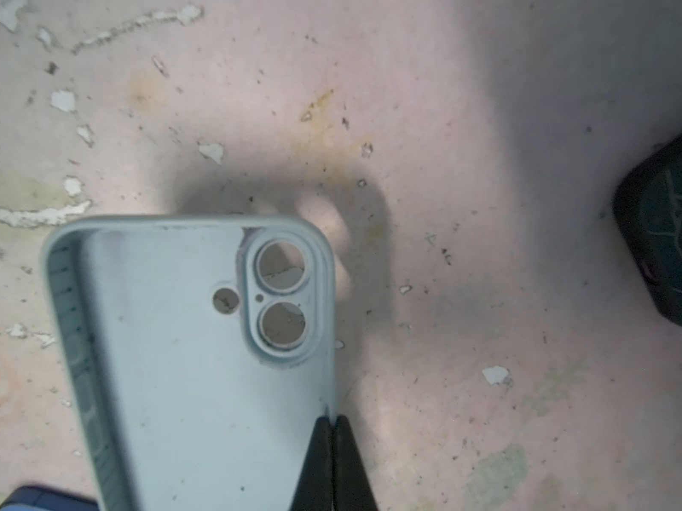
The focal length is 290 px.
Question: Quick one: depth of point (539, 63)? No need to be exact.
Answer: 10 cm

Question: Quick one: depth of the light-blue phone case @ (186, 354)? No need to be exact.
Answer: 11 cm

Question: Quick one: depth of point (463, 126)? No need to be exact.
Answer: 10 cm

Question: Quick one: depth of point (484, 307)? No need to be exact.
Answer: 12 cm

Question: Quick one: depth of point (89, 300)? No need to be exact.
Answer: 10 cm

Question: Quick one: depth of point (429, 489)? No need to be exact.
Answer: 15 cm

